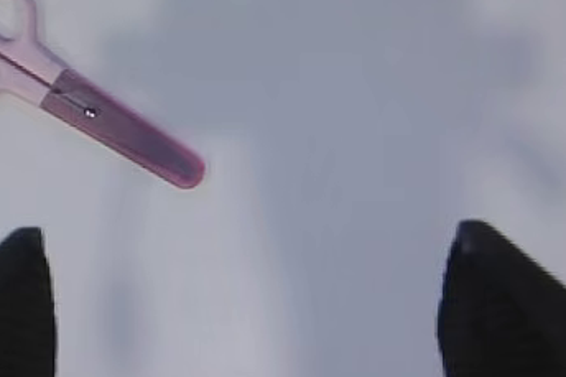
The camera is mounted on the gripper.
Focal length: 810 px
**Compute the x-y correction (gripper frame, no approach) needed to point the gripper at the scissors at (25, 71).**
You'd move 8.3 centimetres left and 5.7 centimetres down.

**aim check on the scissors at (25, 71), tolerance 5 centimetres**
No.

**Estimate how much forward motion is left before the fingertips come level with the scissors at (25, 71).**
19.6 centimetres along the approach axis.

